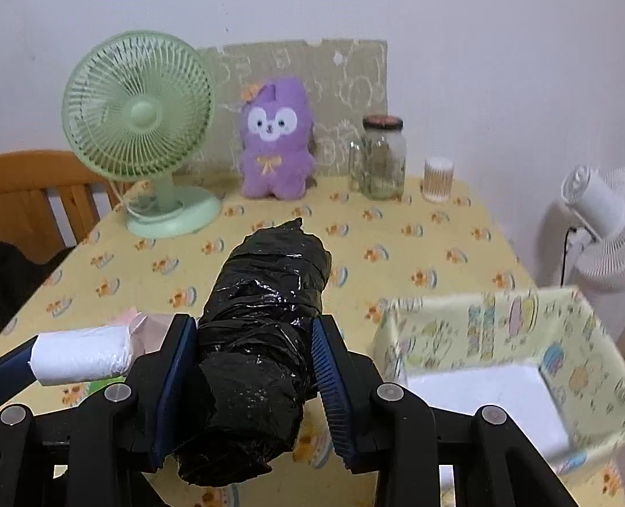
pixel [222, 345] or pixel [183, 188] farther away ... Pixel [183, 188].
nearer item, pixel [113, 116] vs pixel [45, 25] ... Pixel [113, 116].
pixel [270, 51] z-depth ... 58.7 cm.
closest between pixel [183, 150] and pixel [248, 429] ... Pixel [248, 429].
